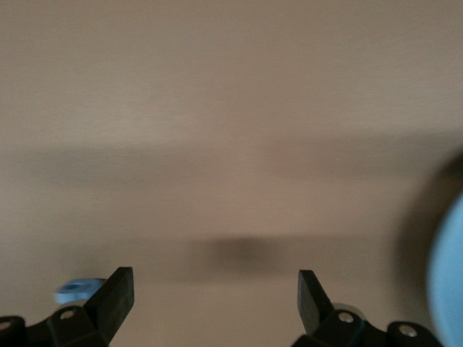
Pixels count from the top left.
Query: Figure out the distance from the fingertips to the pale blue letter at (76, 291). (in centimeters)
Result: 12.5
